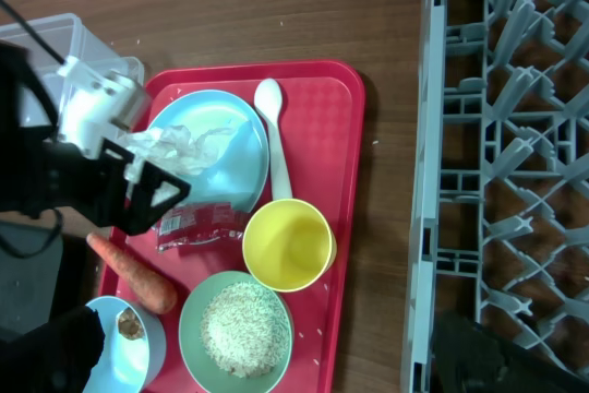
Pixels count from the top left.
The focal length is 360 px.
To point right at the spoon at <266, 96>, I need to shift 0.0 cm right and 0.6 cm up.
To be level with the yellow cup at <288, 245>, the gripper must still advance 23.8 cm.
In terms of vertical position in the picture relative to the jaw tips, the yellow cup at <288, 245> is further up.
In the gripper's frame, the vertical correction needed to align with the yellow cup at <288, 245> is 12.6 cm down.
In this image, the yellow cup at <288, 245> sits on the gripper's right.
